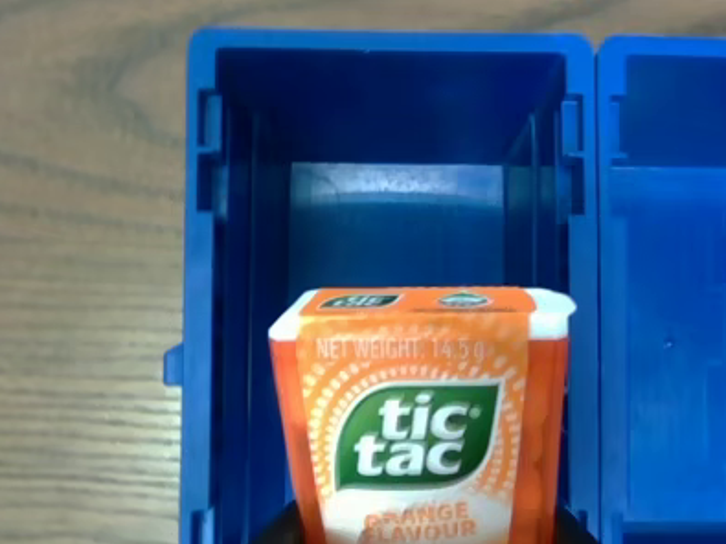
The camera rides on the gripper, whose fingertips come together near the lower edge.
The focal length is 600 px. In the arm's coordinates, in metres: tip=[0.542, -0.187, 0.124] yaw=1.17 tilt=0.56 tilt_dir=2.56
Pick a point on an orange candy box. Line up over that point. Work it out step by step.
Orange candy box: pixel (429, 456)
Where the gripper would land: (417, 541)
Error right in the image ~ 0.000 m
Error up in the image ~ 0.016 m
Image right, in the arm's axes = (cos(yaw), sin(yaw)) = (cos(1.17), sin(1.17)) = (0.390, 0.921)
Image up, in the arm's axes = (-sin(yaw), cos(yaw)) = (-0.921, 0.390)
Move = error right * image right + error up * image up = 0.000 * (0.390, 0.921) + 0.016 * (-0.921, 0.390) = (-0.015, 0.006) m
New position = tip + move = (0.542, -0.187) + (-0.015, 0.006) = (0.527, -0.181) m
Length of the move = sqrt((-0.015)**2 + 0.006**2) = 0.016 m
Lined up to begin with (within 0.02 m)? 0.016 < 0.02, so yes
